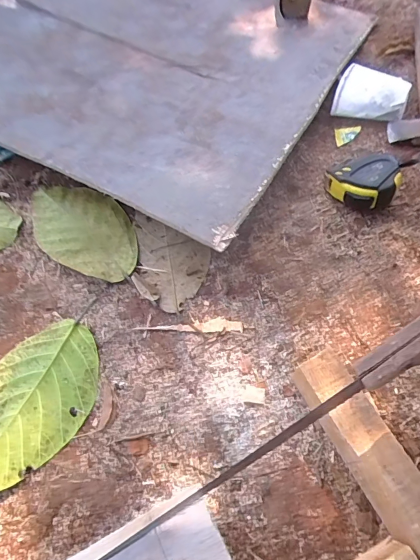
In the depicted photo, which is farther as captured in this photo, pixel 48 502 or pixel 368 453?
pixel 48 502

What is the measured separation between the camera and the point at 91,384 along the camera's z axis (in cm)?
42.4

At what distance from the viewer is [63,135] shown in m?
0.521

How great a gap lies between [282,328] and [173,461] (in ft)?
0.589

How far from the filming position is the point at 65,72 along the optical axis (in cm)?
58.1

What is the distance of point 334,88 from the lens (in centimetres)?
55.5

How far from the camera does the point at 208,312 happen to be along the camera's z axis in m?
0.451

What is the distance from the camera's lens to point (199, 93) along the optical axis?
0.547 m

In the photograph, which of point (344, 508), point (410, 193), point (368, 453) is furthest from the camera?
point (410, 193)

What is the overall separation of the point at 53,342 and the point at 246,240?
0.261 m

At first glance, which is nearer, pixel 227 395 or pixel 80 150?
pixel 227 395

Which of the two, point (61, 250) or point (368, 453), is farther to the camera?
point (61, 250)

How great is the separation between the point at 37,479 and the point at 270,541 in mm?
234

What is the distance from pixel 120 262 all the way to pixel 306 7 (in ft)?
1.679

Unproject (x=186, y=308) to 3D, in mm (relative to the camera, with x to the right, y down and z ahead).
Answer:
(-28, 34, 455)

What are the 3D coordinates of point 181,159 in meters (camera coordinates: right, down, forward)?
(-0.036, -0.153, 0.486)

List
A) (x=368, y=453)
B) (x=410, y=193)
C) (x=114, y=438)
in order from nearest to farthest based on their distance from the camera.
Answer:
(x=368, y=453) → (x=114, y=438) → (x=410, y=193)

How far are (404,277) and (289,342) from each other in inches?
6.10

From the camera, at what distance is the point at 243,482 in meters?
0.371

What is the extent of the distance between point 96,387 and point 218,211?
0.241 metres

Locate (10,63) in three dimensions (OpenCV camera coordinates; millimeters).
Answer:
(-315, -342, 604)

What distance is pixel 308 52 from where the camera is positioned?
0.583 meters

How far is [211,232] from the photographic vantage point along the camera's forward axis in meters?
0.432
